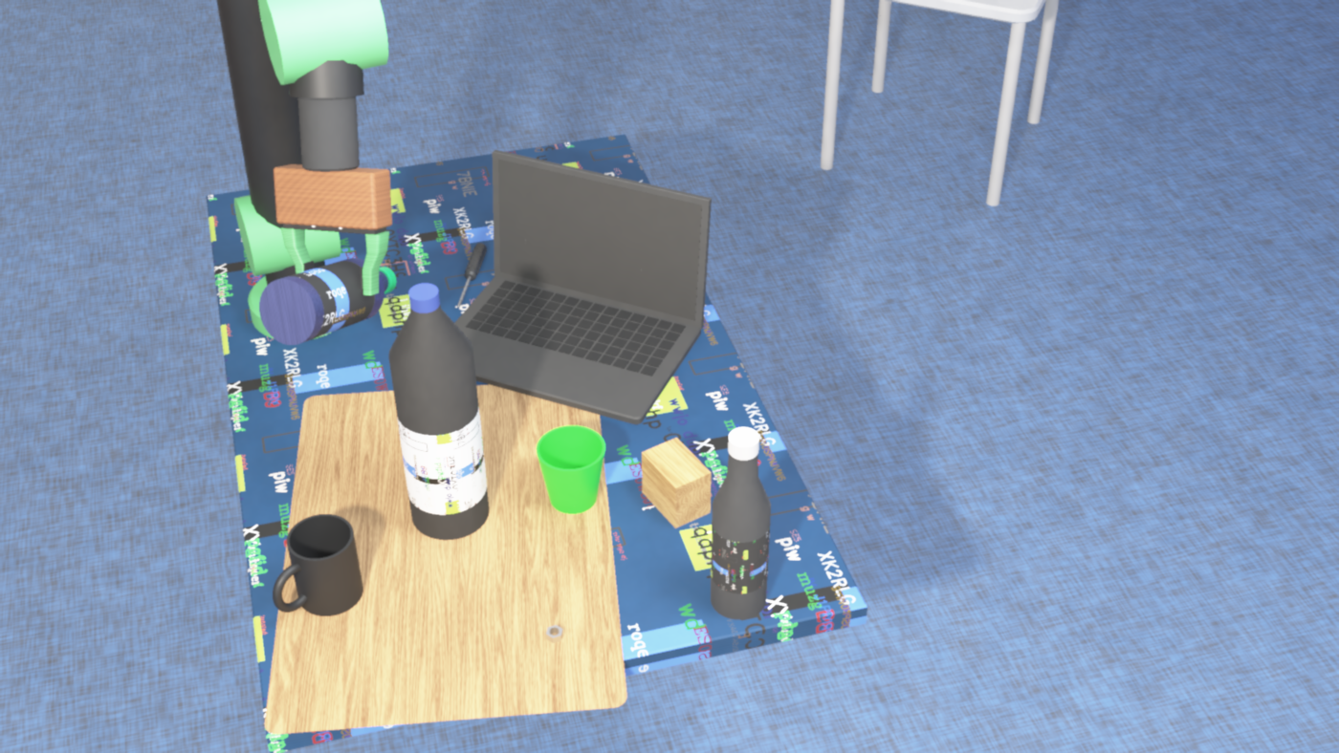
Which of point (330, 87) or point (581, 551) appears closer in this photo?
point (330, 87)

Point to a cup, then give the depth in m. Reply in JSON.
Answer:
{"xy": [571, 466], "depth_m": 1.861}

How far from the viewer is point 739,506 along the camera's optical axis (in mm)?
1615

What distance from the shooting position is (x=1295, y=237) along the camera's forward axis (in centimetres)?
339.3

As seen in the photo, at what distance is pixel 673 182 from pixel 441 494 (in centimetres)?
191.3

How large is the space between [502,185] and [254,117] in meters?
0.35

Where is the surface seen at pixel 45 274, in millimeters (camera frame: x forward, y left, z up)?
(3301, 1277, 209)

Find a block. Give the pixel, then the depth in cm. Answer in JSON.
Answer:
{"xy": [676, 483], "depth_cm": 178.4}

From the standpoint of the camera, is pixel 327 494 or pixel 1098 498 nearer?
pixel 327 494

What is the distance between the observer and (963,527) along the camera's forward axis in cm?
272.2

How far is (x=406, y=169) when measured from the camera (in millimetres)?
2411

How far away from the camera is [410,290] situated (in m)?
1.64

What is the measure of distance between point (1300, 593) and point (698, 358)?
3.879 feet

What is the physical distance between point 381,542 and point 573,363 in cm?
36.5

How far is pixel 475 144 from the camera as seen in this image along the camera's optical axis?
12.126 feet

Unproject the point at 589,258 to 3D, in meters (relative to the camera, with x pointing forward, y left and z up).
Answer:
(2.101, 0.104, 0.154)

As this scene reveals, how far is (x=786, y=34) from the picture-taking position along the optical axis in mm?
4112

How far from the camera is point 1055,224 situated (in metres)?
3.44

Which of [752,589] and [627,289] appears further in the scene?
[627,289]
